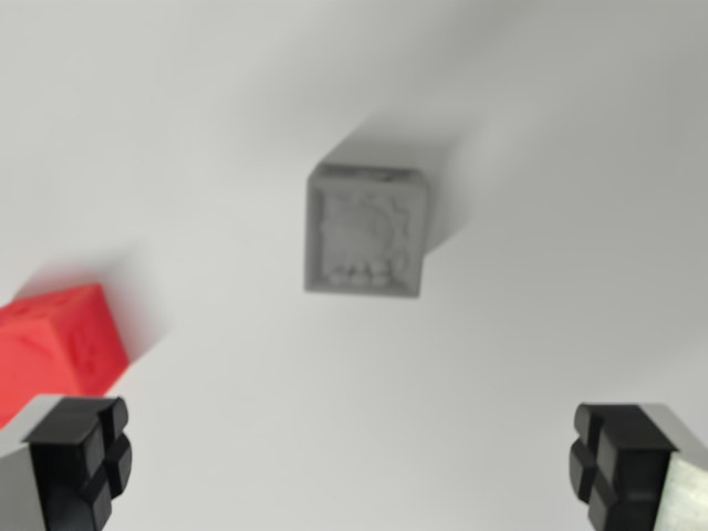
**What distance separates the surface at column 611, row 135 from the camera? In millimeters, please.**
around 287 millimeters

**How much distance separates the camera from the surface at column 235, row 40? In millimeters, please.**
around 275 millimeters

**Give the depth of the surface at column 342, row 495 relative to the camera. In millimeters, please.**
around 355 millimeters

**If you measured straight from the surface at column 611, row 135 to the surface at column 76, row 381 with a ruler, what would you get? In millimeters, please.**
around 293 millimeters

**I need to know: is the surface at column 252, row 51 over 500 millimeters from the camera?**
no

